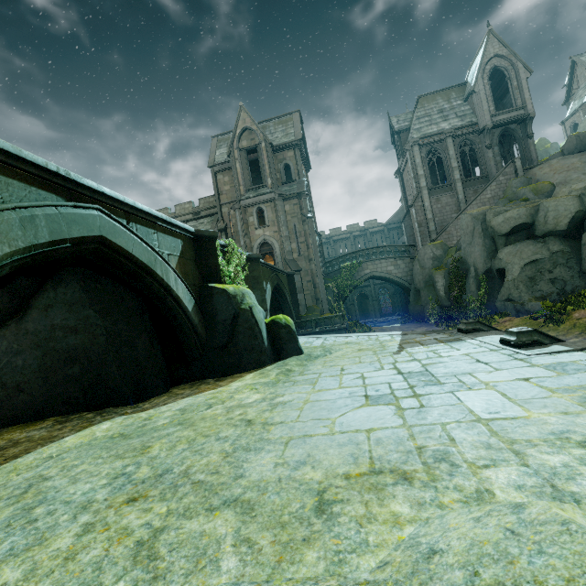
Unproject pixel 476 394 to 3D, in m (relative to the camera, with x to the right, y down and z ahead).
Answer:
(2.69, 1.49, 4.30)

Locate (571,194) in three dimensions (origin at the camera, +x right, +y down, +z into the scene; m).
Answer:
(15.42, -5.44, 16.20)

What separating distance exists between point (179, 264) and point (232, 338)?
2800 millimetres

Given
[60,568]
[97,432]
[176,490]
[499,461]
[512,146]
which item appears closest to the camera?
[60,568]

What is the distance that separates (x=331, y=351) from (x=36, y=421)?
8151 millimetres

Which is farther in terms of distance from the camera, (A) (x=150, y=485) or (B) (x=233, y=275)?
(B) (x=233, y=275)

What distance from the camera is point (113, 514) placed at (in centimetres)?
286

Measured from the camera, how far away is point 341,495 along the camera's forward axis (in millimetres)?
2541

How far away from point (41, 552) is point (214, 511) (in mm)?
1432

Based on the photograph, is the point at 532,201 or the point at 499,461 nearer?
the point at 499,461

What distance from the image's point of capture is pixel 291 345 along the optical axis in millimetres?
9875

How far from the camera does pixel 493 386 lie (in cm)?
448

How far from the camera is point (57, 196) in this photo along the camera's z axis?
5.40 m

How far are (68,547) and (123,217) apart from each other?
633 centimetres

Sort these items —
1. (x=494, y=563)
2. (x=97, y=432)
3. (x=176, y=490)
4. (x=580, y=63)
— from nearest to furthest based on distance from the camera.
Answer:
(x=494, y=563)
(x=176, y=490)
(x=97, y=432)
(x=580, y=63)

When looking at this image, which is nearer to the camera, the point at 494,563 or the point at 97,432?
the point at 494,563

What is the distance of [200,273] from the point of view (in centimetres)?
1008

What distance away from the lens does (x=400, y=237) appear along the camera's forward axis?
49.1 meters

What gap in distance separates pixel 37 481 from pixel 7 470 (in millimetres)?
972

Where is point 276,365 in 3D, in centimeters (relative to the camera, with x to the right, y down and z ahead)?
(-50, 217, 873)

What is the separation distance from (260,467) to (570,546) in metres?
2.67

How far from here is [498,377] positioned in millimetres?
4852

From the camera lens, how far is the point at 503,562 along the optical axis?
53.6 inches
